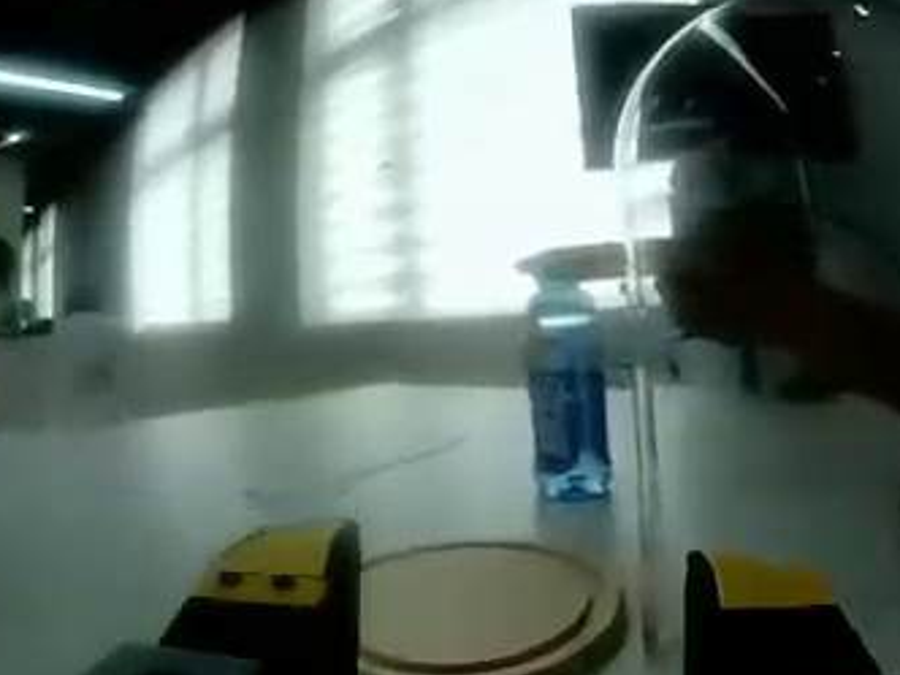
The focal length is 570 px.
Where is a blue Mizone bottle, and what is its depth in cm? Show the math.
Pixel: (567, 372)
Edge pixels: (529, 392), (602, 387)
Size in pixels = √((602 − 529)² + (392 − 387)²) = 73 px
Actual size ≈ 6.3 cm
Depth = focal length × actual size ÷ size in pixels = 570 × 6.3 ÷ 73 = 49.2 cm
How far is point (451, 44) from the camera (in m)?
2.013
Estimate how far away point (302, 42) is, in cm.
256.7
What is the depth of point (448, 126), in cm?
201.1
